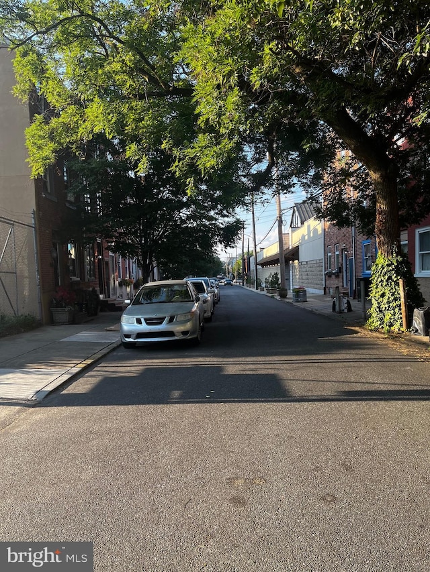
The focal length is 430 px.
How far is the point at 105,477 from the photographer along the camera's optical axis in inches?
141

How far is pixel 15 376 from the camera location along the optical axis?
7.14 m

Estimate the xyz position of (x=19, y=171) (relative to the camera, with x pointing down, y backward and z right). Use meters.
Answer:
(-3.77, -14.21, -6.42)

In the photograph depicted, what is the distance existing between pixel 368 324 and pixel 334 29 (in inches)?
304

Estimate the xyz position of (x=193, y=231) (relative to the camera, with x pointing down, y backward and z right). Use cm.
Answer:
(-217, -1705, -83)

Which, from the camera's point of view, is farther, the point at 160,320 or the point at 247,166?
the point at 247,166

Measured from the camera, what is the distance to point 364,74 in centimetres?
753

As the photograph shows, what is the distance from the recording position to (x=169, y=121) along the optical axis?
10.5 metres

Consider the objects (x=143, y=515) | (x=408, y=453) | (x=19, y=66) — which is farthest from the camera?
(x=19, y=66)

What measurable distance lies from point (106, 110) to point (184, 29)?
8.83 ft

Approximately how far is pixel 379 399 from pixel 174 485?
10.2 ft

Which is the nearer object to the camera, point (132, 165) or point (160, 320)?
point (160, 320)

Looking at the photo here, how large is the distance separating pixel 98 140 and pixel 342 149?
812 cm

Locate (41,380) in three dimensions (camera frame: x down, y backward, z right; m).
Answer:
(1.50, -6.85, -2.73)

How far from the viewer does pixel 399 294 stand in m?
11.0

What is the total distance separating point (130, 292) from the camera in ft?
102

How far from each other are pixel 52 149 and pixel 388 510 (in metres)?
11.9

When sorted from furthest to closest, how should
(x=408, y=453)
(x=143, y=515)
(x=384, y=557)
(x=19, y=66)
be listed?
(x=19, y=66) → (x=408, y=453) → (x=143, y=515) → (x=384, y=557)

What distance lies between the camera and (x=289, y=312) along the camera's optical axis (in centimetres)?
1897

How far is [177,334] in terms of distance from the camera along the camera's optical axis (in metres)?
9.30

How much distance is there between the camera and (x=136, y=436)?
4477 mm

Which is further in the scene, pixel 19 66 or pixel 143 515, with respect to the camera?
pixel 19 66

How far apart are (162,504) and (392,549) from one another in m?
1.54
